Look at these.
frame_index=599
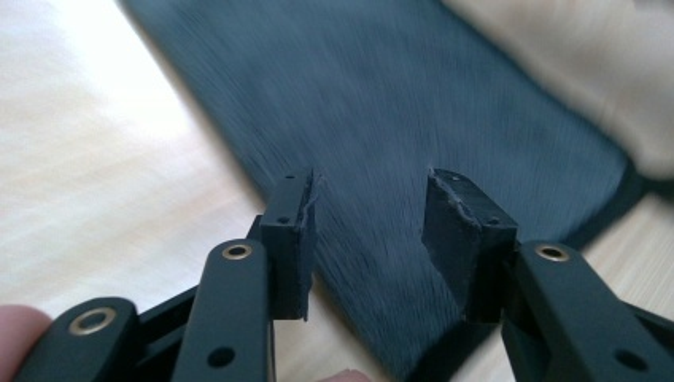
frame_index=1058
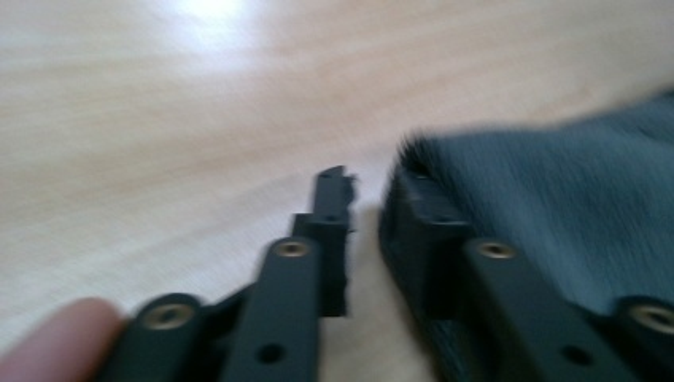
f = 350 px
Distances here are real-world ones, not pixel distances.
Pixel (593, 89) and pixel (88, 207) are 23.8 cm apart.
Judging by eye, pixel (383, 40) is 16.7 cm from the camera.
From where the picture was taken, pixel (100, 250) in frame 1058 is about 9.8 cm away.
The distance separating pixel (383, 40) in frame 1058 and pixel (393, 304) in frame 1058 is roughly 12.4 cm.
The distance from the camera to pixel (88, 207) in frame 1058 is 10.2 cm.
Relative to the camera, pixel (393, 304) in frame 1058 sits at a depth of 10.9 cm.
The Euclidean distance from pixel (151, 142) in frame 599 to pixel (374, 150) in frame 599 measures 9.8 cm.
